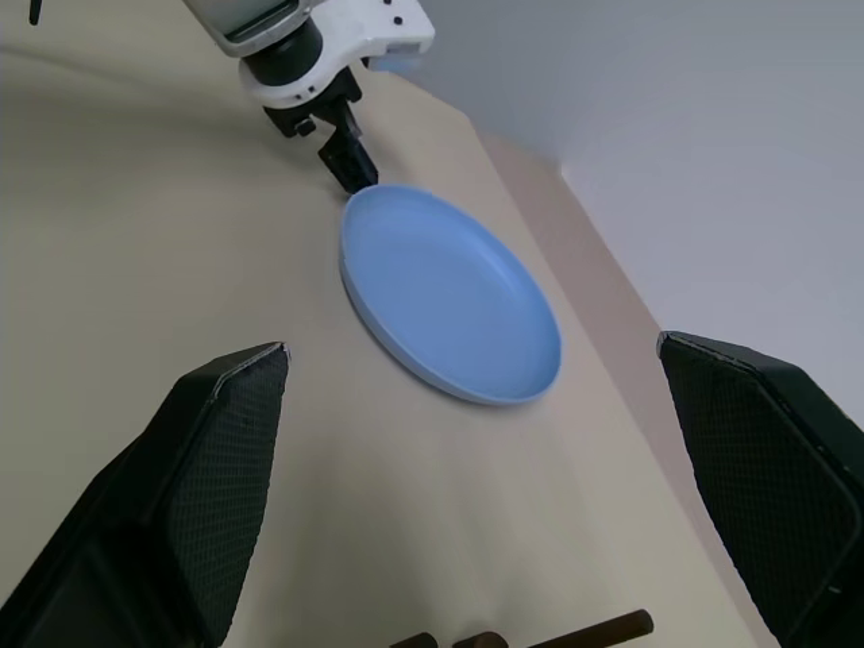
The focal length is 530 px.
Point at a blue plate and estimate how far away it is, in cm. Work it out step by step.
Pixel: (429, 316)
Edge pixels: (349, 201), (542, 393)
Span in pixels = √((542 − 349)² + (393 − 201)²) = 272 px
Physical span ≈ 19.1 cm
Distance = focal length × physical span ÷ span in pixels = 530 × 19.1 ÷ 272 = 37.2 cm
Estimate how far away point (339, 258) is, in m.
0.347
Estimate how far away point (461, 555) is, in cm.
26.5
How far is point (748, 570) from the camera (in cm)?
7.4
